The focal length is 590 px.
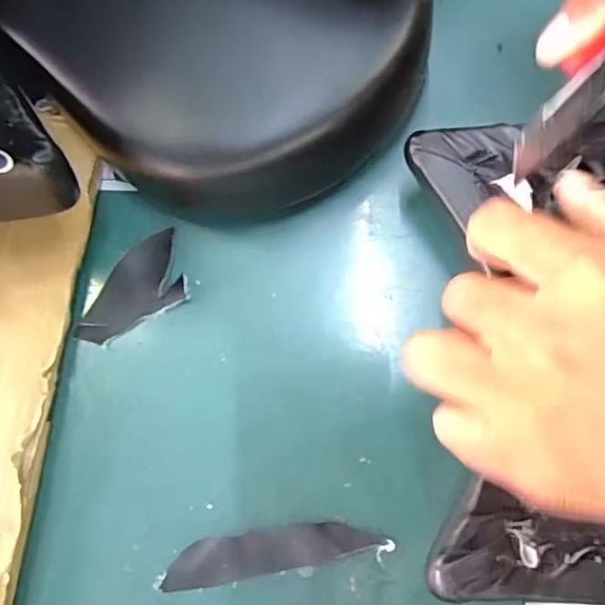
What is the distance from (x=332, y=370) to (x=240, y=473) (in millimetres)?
60

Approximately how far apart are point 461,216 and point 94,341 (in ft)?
0.568

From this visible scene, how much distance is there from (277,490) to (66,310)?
12.7cm

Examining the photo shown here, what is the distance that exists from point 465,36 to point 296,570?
26.2 cm

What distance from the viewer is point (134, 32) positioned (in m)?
0.265

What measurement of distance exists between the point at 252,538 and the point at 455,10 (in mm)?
269

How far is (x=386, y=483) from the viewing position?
0.252m

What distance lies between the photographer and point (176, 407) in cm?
26.5

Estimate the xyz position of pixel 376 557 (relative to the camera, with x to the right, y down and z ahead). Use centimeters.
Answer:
(3.1, 10.6, 24.5)

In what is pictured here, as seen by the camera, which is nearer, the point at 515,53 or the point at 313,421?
the point at 313,421

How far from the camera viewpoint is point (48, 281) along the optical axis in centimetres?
27.5

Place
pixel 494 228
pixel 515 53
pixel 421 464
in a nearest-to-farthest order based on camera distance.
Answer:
pixel 494 228 → pixel 421 464 → pixel 515 53

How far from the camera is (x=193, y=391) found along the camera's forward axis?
0.266m

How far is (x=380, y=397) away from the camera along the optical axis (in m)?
0.261

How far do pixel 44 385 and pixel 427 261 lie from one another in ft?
0.598

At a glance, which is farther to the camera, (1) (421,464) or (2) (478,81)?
(2) (478,81)

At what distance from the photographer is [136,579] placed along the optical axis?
0.825ft

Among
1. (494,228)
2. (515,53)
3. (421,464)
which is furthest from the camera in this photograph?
(515,53)

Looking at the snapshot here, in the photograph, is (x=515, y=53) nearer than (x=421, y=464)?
No

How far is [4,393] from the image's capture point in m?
0.262

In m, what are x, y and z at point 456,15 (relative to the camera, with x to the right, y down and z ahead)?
(0.077, -0.143, 0.293)

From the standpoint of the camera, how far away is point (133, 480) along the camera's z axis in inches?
10.17

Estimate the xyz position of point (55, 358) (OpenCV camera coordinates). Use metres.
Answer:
(-0.112, 0.025, 0.268)
